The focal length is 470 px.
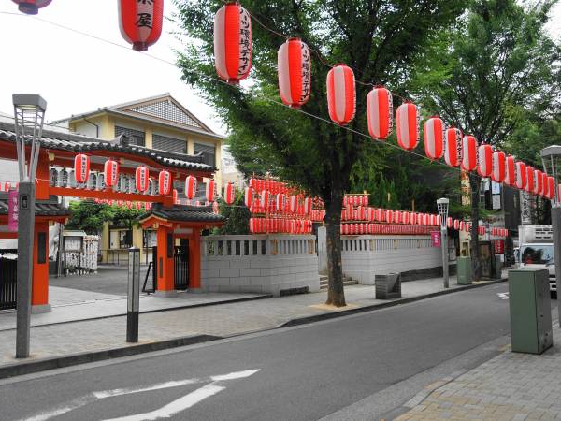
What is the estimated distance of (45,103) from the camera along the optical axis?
8447 millimetres

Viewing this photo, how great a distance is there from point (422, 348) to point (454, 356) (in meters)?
0.76

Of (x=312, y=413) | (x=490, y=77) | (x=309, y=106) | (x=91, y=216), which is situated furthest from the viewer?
(x=91, y=216)

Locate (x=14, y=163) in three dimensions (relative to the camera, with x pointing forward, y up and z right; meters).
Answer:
(32.67, 3.34, -18.83)

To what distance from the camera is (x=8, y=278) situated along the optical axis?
1284cm

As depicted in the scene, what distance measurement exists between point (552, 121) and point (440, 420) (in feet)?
80.4

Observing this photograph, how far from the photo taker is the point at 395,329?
11.3m

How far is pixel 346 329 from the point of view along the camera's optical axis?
11.4 meters

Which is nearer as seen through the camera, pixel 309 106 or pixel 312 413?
pixel 312 413

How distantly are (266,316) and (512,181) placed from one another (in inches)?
421

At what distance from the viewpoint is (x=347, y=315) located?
1418 cm

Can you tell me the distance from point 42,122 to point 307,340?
682 centimetres

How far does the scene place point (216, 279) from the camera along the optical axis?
1815 centimetres

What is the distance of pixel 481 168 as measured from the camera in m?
15.5

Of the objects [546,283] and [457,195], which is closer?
[546,283]

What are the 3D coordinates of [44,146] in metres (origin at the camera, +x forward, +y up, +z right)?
(13.55, 1.88, -6.92)

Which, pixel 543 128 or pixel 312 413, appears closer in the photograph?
pixel 312 413

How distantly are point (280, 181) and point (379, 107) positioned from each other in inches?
324

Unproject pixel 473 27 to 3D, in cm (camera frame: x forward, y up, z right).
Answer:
(2332, 908, 959)

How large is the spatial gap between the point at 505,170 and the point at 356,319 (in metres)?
8.09

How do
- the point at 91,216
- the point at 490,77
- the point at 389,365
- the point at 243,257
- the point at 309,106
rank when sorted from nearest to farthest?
the point at 389,365 < the point at 309,106 < the point at 243,257 < the point at 490,77 < the point at 91,216

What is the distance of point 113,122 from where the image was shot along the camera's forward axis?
3446 centimetres

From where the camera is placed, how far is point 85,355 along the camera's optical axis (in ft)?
27.0
